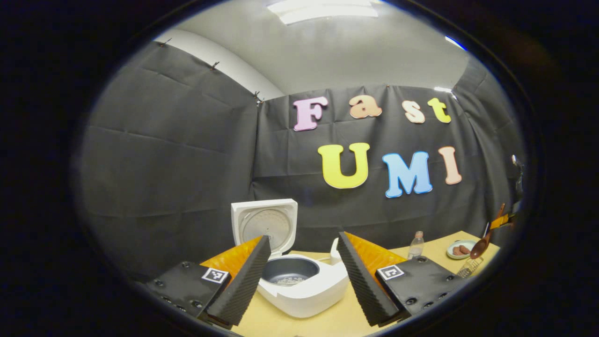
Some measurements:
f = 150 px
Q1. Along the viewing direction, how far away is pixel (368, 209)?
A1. ~0.763 m

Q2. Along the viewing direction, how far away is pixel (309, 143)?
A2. ~0.954 m

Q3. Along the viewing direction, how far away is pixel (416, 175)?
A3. ~0.696 m

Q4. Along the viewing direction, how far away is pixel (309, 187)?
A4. ~0.894 m

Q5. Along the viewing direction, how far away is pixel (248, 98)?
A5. ~1.123 m

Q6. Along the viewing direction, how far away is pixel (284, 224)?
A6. ~0.472 m

